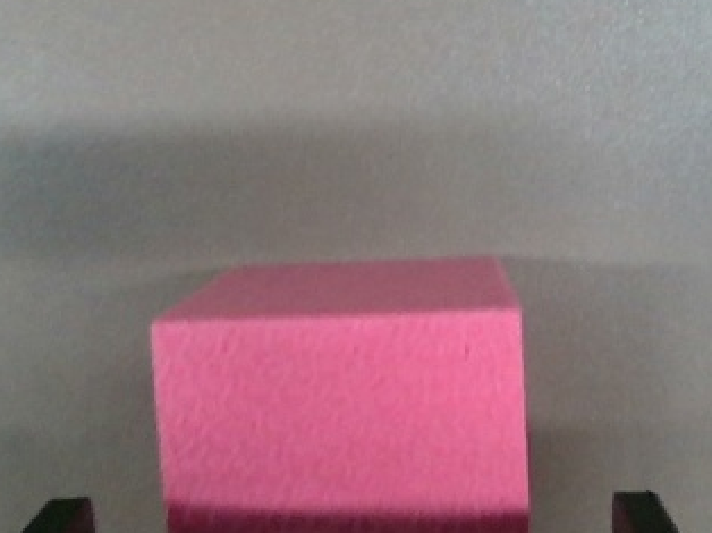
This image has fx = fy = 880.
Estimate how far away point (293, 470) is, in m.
0.140
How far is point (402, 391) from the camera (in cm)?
13.8
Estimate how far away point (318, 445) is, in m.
0.139
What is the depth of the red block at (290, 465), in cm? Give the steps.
True size ≈ 5.8 cm
Opposite edges: (162, 470), (527, 458)
Apparent size = √((527 − 162)² + (470 − 458)²) = 365 px
Depth = focal length × true size / apparent size = 880 × 5.8 / 365 = 14.0 cm
